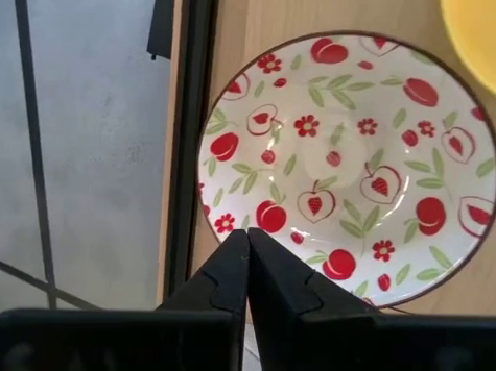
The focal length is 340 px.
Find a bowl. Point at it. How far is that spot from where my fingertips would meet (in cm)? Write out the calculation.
Where the fingertips would meet: at (246, 245), depth ≈ 11.0 cm
Bowl: at (350, 162), depth ≈ 17.9 cm
Ahead = object depth - fingertip depth = 17.9 - 11.0 = 6.9 cm
Right of the fingertips ≈ 6.2 cm
Down from the fingertips ≈ -3.2 cm
Straight-line distance = √(ahead² + right² + down²) = √(6.9² + 6.2² + (-3.2)²) = 9.8 cm
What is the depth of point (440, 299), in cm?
21.0
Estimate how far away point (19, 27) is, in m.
1.463
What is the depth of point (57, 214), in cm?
172.9
